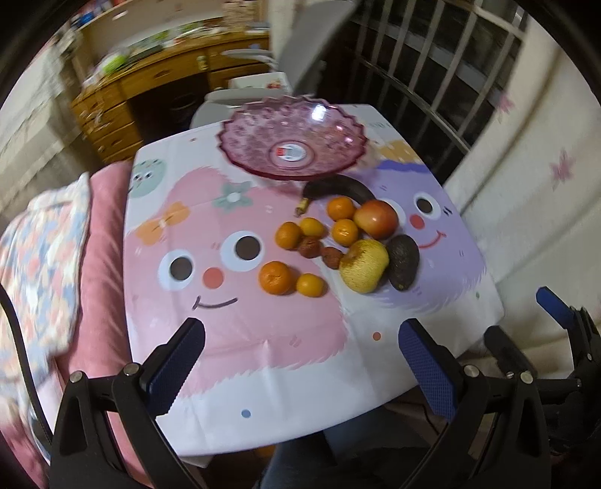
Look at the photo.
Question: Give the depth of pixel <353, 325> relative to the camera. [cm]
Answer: 31.4

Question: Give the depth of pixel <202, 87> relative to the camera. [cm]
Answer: 122.2

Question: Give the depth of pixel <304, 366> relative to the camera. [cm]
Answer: 28.8

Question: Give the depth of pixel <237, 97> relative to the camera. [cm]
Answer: 51.3

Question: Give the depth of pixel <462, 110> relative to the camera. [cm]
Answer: 40.8

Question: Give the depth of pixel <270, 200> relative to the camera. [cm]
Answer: 39.2

